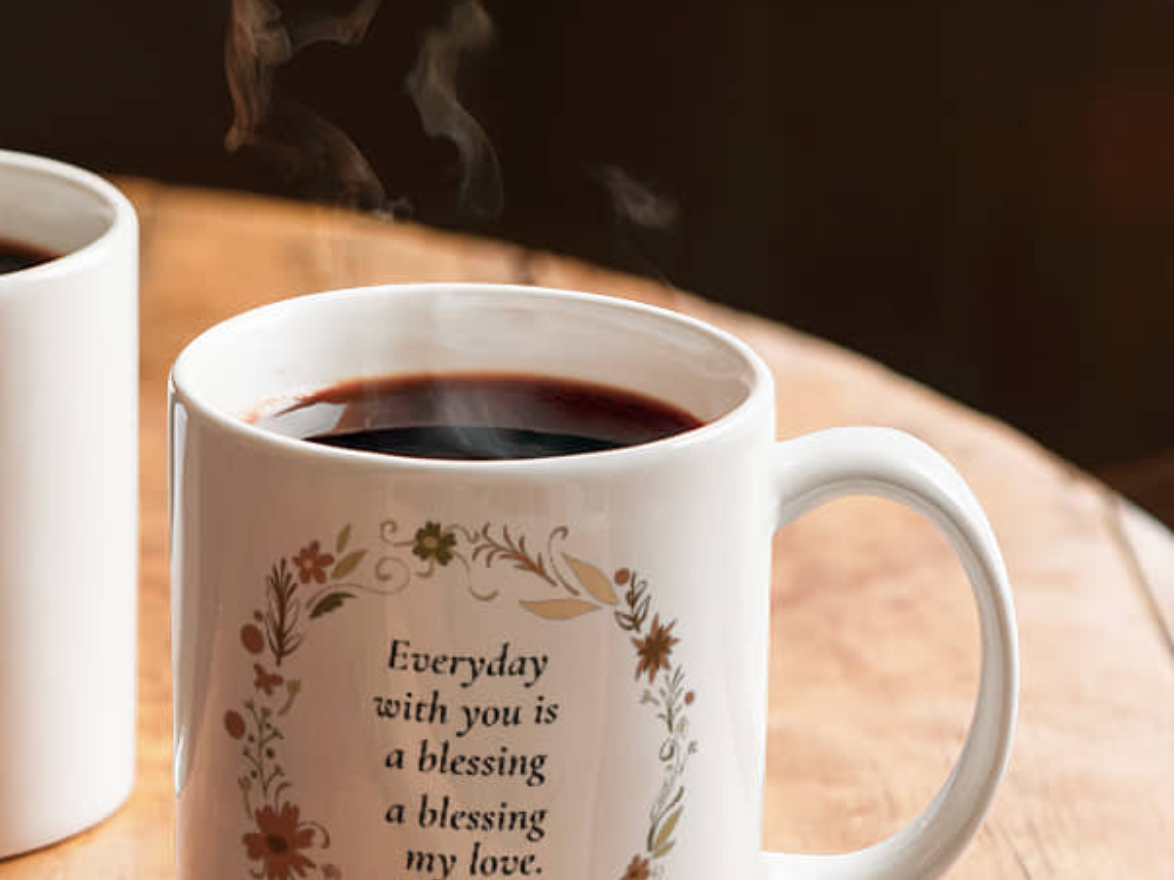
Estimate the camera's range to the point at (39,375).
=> The camera is 58.4 cm from the point at (39,375).
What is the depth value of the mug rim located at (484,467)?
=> It's about 50.5 cm away.
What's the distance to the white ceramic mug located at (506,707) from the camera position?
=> That's 51.1 cm.
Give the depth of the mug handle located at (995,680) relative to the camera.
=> The depth is 53.8 cm.
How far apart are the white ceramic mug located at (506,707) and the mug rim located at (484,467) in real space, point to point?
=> About 3.2 cm, straight-line.
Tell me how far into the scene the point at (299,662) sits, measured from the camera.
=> 52.0 cm or so.
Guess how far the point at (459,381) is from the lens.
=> The camera is 56.1 cm from the point at (459,381).
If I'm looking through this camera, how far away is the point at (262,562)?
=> 52.0 cm from the camera.
